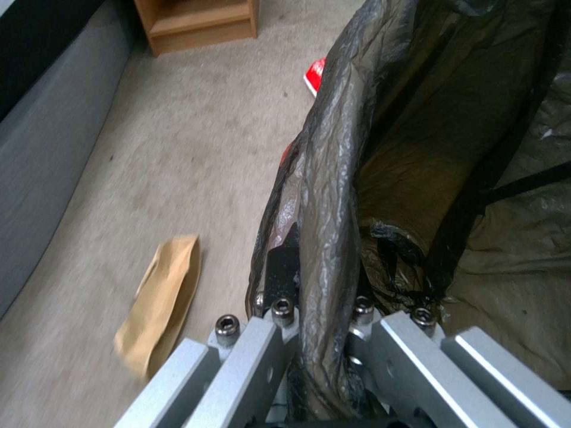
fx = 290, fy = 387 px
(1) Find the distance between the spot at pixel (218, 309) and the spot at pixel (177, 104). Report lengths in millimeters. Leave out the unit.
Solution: 538
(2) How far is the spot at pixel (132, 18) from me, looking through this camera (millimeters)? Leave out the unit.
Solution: 1071
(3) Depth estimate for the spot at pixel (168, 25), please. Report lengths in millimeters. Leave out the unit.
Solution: 1001
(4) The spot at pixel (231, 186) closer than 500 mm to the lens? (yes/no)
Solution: No.
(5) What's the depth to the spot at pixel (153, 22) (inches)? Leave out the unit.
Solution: 39.5
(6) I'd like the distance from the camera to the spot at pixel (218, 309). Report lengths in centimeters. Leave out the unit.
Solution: 52.6
